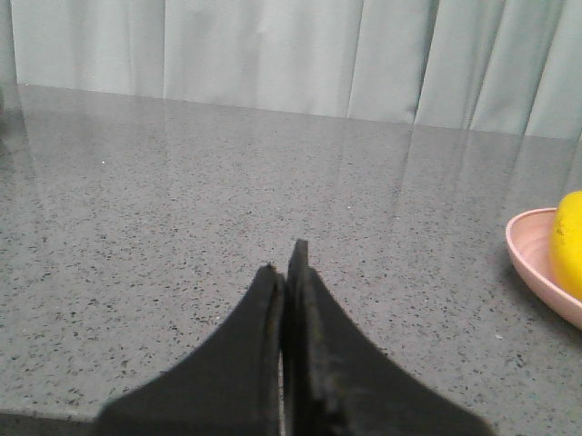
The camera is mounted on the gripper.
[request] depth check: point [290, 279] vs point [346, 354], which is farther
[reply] Point [290, 279]
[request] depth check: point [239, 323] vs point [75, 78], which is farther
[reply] Point [75, 78]
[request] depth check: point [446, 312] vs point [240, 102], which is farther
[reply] Point [240, 102]
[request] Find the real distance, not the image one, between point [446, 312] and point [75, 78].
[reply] About 74.6 cm
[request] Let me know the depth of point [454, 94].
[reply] About 77.3 cm
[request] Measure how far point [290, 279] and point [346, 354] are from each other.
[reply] About 4.7 cm
